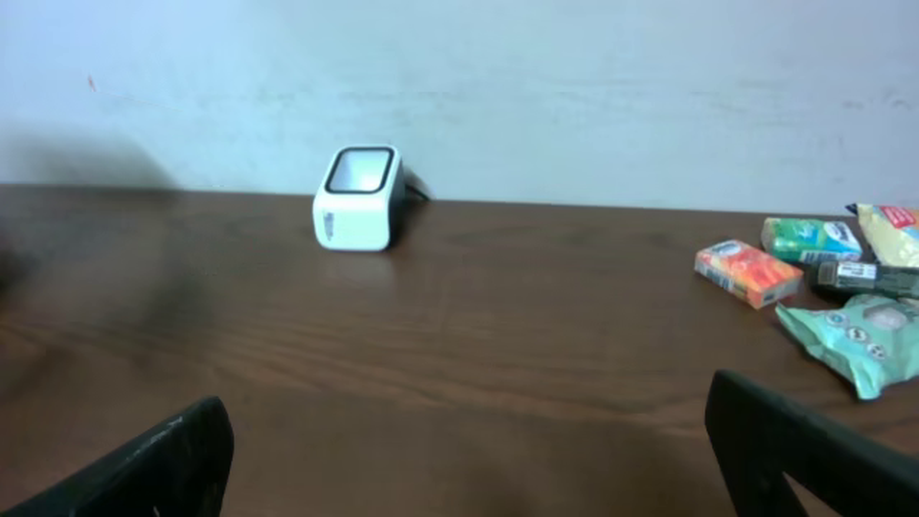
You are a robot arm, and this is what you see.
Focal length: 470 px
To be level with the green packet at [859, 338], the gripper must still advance 8.1 in.
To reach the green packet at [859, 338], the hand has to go right.
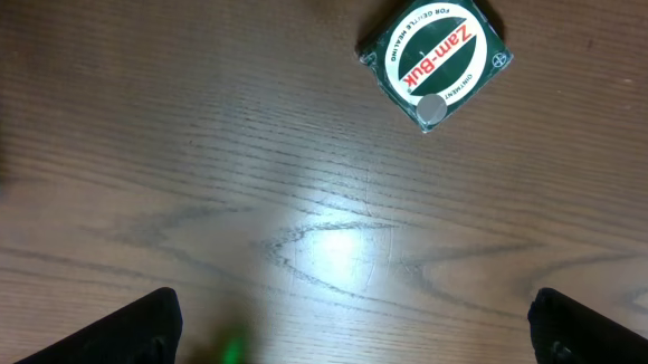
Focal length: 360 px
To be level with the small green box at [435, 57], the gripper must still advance 5.4 in.
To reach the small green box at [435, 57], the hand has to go right.
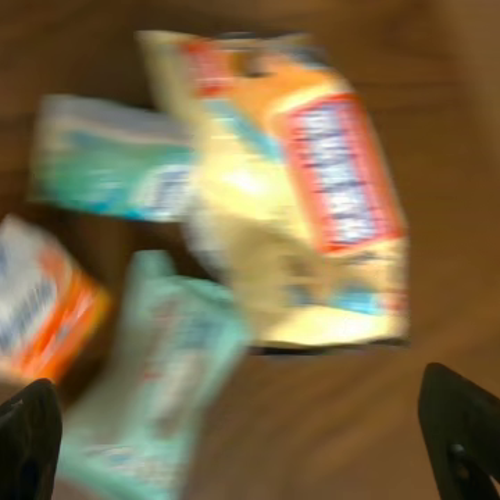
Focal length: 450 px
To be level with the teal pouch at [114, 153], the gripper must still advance 5.9 in.
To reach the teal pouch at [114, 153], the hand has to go left.
